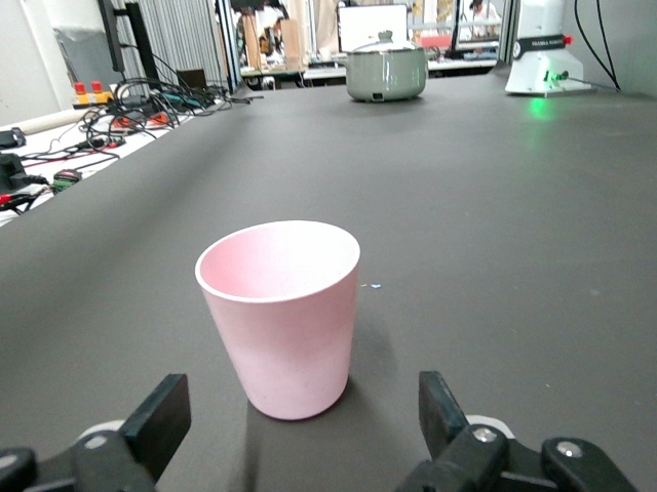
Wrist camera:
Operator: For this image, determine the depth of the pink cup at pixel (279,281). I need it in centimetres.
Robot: From where the picture was taken, the pink cup at pixel (279,281) is about 22.4 cm away.
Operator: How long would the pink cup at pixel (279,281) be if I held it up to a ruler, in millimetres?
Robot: The longest measurement of the pink cup at pixel (279,281) is around 100 mm.
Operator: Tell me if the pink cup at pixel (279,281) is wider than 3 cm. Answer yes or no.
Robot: Yes
